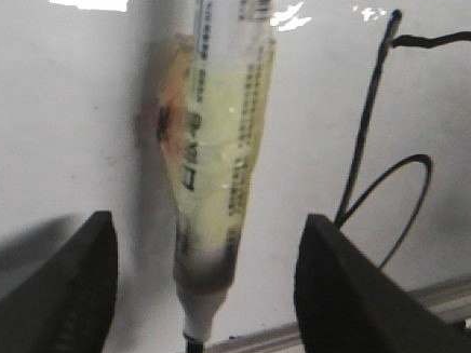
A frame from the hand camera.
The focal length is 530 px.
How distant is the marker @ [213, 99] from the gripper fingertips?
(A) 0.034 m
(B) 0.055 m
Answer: A
